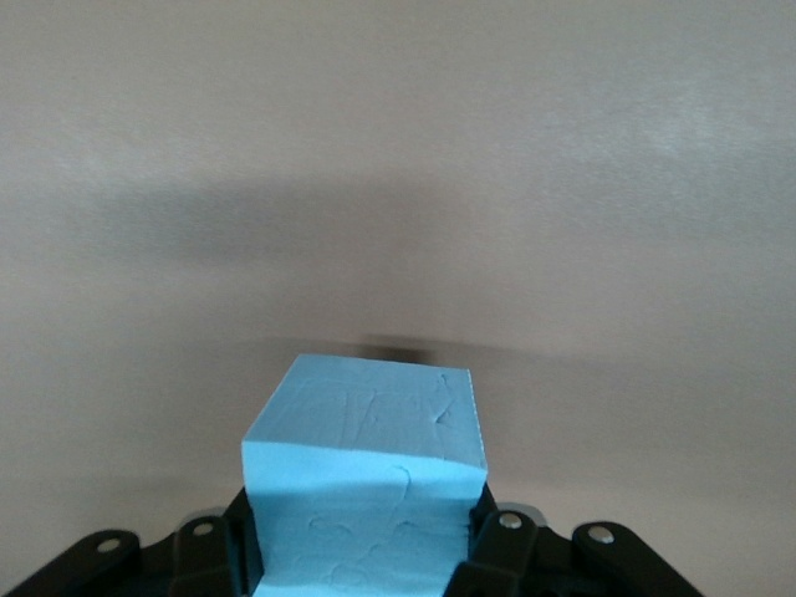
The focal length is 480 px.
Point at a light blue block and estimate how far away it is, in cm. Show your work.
Location: (366, 463)
Edge pixels: (244, 476), (485, 476)
Apparent size = 485 − 244 = 241 px
Physical size ≈ 5.9 cm
Distance = focal length × physical size / apparent size = 480 × 5.9 / 241 = 11.8 cm
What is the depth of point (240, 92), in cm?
18.3
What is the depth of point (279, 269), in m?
0.198
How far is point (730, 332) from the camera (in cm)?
19.0
